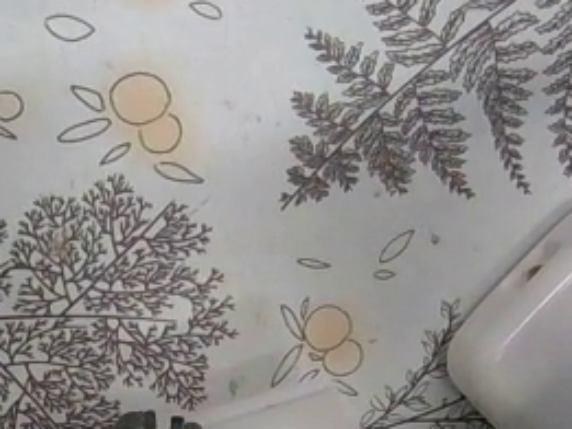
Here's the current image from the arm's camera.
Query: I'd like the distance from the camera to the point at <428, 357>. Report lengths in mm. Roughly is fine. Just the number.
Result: 187
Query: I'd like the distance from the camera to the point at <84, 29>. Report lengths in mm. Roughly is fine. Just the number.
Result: 159
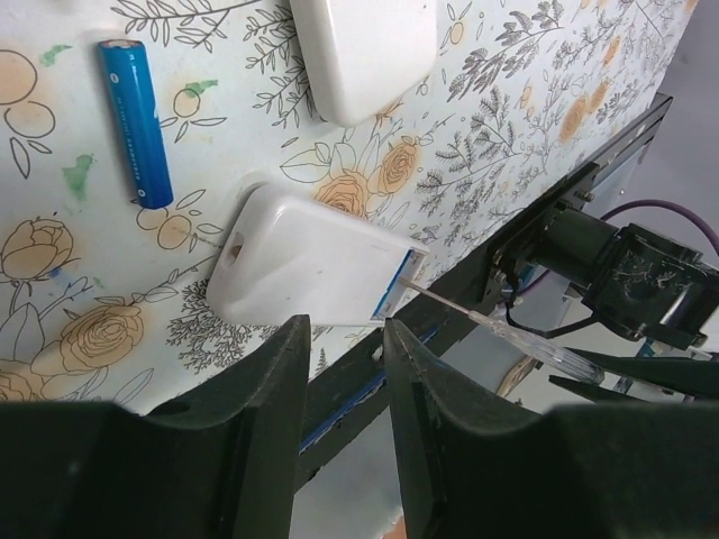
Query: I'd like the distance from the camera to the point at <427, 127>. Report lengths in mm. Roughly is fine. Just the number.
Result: 217
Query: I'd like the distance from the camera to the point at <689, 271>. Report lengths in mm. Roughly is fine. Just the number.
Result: 331
